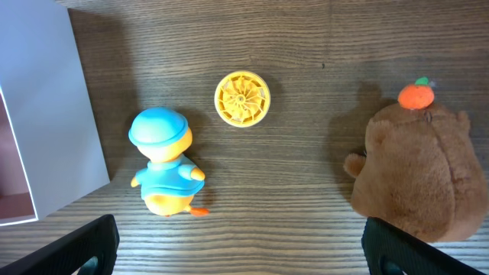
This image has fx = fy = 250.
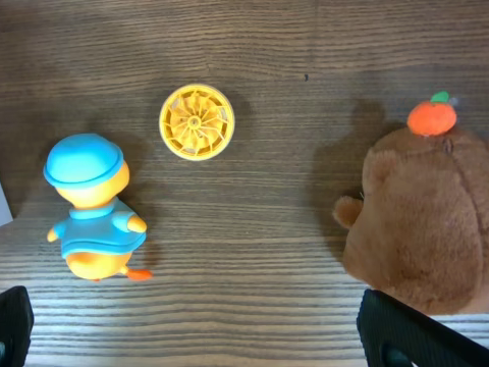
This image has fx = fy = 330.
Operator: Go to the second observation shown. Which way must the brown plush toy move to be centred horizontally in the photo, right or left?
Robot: Left.
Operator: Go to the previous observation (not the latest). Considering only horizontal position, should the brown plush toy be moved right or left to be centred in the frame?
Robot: Left.
